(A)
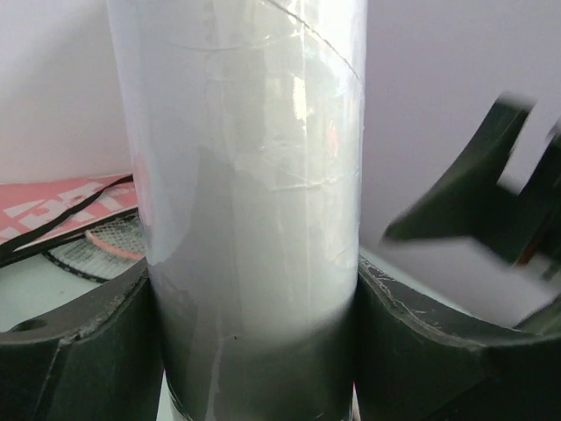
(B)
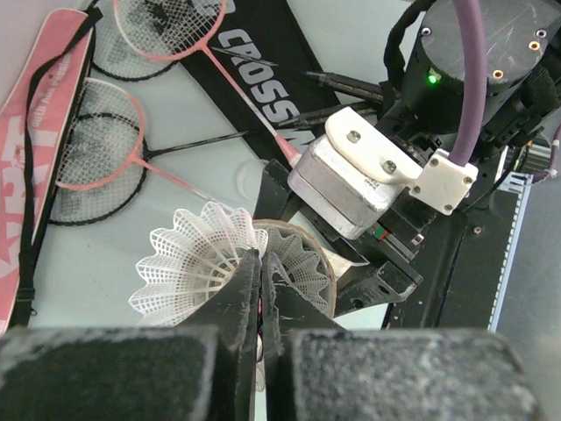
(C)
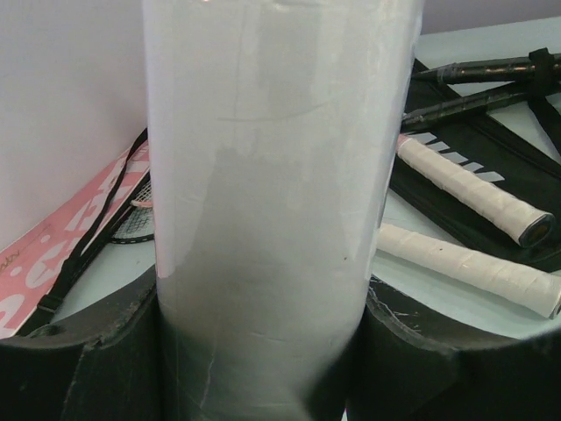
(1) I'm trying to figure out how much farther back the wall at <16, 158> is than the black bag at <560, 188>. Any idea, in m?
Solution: Roughly 0.264 m farther from the camera.
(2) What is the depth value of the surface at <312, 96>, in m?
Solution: Roughly 0.062 m from the viewpoint.
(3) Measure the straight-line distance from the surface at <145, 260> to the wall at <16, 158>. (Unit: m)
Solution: Around 0.315 m.
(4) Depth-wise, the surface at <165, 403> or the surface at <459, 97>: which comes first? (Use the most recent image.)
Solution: Going with the surface at <165, 403>.
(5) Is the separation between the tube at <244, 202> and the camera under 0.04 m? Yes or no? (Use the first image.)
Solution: No.
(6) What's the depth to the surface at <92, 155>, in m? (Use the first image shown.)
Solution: Approximately 0.711 m.
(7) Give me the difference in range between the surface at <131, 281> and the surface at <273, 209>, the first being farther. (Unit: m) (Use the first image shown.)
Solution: The gap is 0.026 m.
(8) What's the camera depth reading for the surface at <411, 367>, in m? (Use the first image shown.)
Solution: It's 0.078 m away.
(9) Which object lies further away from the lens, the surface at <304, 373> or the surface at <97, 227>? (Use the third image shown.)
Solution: The more distant is the surface at <97, 227>.
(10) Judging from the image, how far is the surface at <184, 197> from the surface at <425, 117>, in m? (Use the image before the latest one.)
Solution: I get 0.445 m.
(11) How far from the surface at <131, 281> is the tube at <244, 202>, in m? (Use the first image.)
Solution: The distance is about 0.049 m.
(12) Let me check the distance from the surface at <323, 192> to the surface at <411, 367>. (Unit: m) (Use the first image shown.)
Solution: roughly 0.041 m
